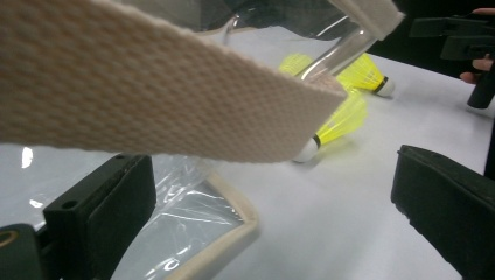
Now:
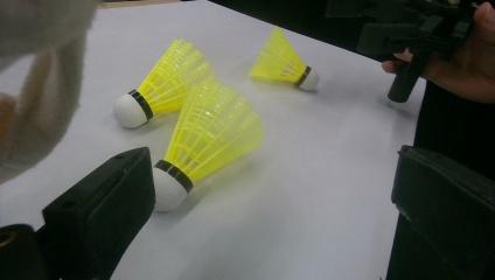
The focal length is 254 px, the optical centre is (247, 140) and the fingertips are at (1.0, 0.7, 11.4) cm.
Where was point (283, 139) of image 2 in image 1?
[371, 129]
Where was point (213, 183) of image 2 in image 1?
[326, 151]
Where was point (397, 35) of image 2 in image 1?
[477, 44]
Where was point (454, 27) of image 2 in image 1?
out of view
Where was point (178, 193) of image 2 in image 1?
[314, 148]
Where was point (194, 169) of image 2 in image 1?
[324, 133]
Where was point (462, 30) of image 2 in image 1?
out of view
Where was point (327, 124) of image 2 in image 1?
[407, 121]
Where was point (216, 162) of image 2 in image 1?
[336, 132]
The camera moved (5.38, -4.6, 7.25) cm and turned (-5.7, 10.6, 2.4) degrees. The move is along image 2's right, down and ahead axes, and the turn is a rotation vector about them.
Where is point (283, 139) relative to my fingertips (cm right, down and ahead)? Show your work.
Same point in image 1: (371, 129)
Lens distortion: small
Corrected for the turn = (371, 129) rotated by (5.7, -10.6, -2.4) degrees = (317, 101)
Parallax in y = 101 - 139 = -38 px
Pixels from centre = 101 - 140 = -39 px
Depth = (focal length * move down - pixels from centre * move ahead) / parallax = (254 * (-4.6) - (-39) * 7.25) / (-38) = (-1168.4 - (-282.75)) / (-38) = -885.65 / (-38) = 23.3 cm
Right of the camera = (x - centre x) * depth / focal length = (283 - 247) * 23.3 / 254 = 3.3 cm
Down from the camera = (y - centre y) * depth / focal length = (139 - 140) * 23.3 / 254 = -0.1 cm
From the fingertips = (right, down, depth) - fingertips = (3.3, -0.1, 23.3) - (1.0, 0.7, 11.4) = (2.3, -0.8, 11.9) cm
Between the fingers? no
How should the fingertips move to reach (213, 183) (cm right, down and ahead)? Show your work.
Same point in image 1: (326, 151)
Lens distortion: small
Corrected for the turn = (326, 151) rotated by (5.7, -10.6, -2.4) degrees = (277, 123)
Parallax in x = 277 - 213 = 64 px
Pixels from centre = 277 - 247 = 30 px
Depth = (focal length * move right - pixels from centre * move ahead) / parallax = (254 * 5.38 - 30 * 7.25) / 64 = (1366.52 - 217.5) / 64 = 1149.02 / 64 = 18.0 cm
Right of the camera = (x - centre x) * depth / focal length = (213 - 247) * 18.0 / 254 = -2.4 cm
Down from the camera = (y - centre y) * depth / focal length = (183 - 140) * 18.0 / 254 = 3.0 cm
From the fingertips = (right, down, depth) - fingertips = (-2.4, 3.0, 18.0) - (1.0, 0.7, 11.4) = (-3.4, 2.3, 6.6) cm
Between the fingers? no
